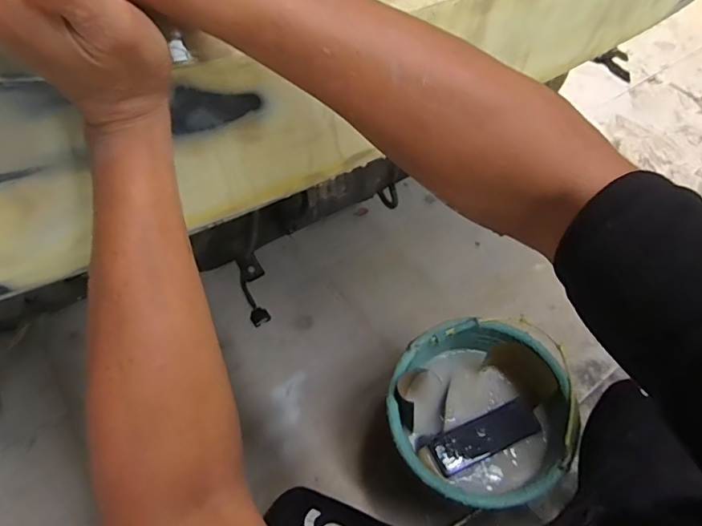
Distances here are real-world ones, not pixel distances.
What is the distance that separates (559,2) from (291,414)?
825 mm

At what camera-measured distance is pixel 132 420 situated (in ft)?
0.799

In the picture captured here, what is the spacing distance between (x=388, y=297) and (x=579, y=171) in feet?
2.878

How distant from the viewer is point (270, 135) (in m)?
0.366

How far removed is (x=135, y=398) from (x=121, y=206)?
0.333ft

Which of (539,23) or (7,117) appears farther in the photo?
(539,23)

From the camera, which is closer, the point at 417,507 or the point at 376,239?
the point at 417,507

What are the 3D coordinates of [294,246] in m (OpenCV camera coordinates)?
(-0.140, -0.041, 1.179)

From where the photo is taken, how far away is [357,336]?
3.550 ft

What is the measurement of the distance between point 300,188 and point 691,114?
1.675 meters

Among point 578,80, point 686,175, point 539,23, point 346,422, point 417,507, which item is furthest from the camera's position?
point 578,80

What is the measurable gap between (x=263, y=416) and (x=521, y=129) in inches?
33.42

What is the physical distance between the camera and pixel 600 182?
246 millimetres

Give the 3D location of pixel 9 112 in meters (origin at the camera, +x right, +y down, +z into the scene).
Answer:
(-0.193, -0.085, 0.267)

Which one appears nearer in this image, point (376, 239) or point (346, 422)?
point (346, 422)

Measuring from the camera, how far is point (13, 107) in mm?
266

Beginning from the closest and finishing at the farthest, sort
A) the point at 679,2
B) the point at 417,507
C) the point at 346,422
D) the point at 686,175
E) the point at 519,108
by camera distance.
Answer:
1. the point at 519,108
2. the point at 679,2
3. the point at 417,507
4. the point at 346,422
5. the point at 686,175

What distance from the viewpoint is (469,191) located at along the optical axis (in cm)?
26.7

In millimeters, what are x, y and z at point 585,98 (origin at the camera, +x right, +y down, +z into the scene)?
(782, -550, 1581)

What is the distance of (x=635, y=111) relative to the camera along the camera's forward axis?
1.564m

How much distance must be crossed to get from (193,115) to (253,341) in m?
0.795

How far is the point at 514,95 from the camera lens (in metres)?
0.245

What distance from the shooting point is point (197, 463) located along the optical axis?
258mm
